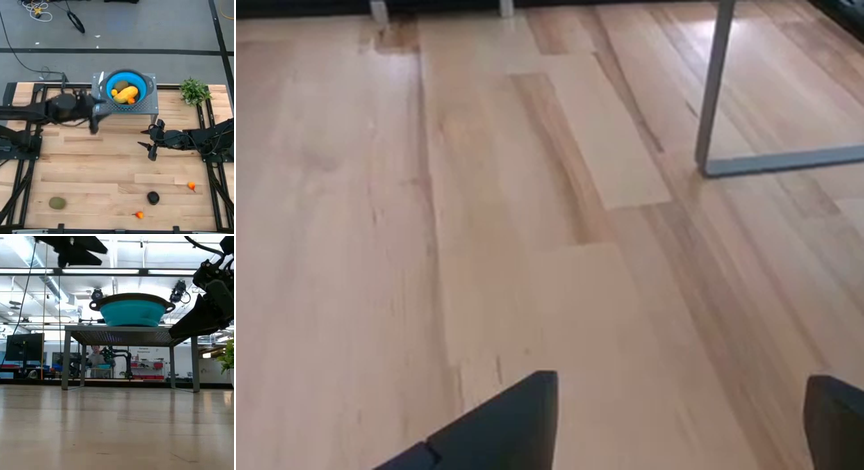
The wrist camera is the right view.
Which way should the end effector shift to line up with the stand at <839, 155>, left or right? right
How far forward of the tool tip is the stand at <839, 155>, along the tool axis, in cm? 29.9
